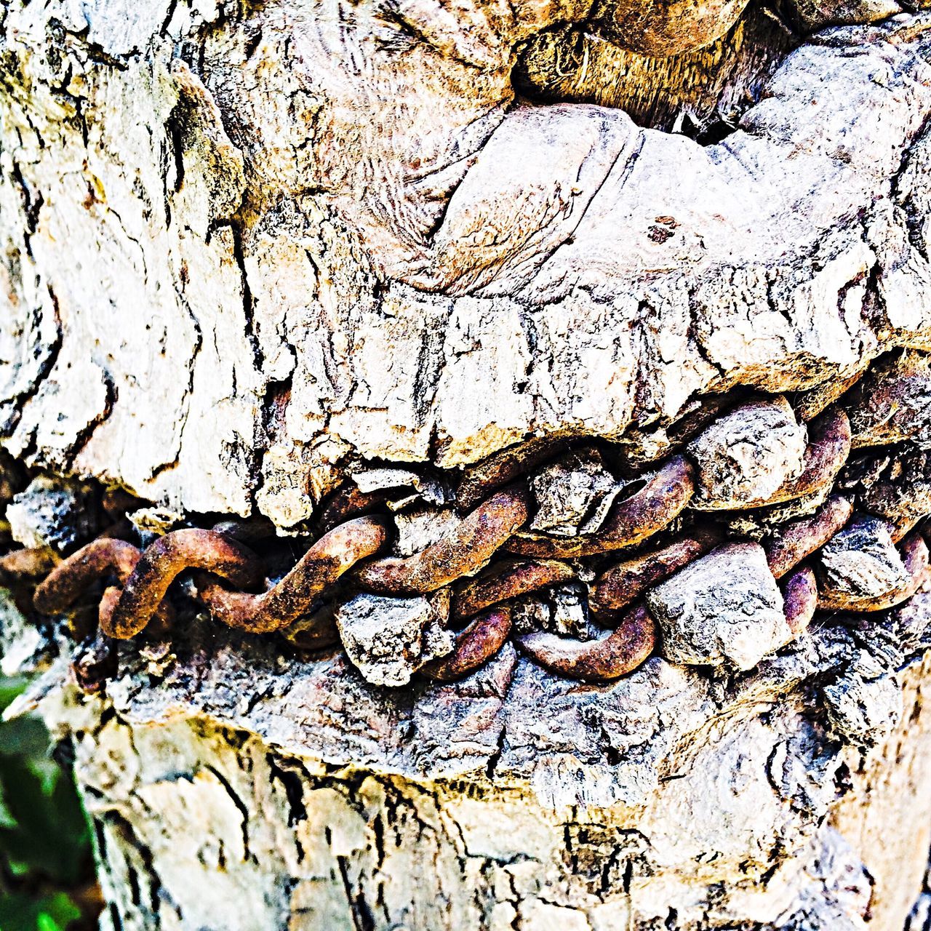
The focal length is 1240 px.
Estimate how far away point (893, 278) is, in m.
0.28
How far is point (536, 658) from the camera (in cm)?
30.3
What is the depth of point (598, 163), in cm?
28.6
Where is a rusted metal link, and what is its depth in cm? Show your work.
Location: (295, 580)
Edges: (219, 619), (386, 529)
Size in pixels = sqrt((386 - 219)^2 + (619 - 529)^2) = 190 px
Physical size: about 4.5 cm
Depth = focal length * physical size / size in pixels = 1240 * 4.5 / 190 = 29.4 cm
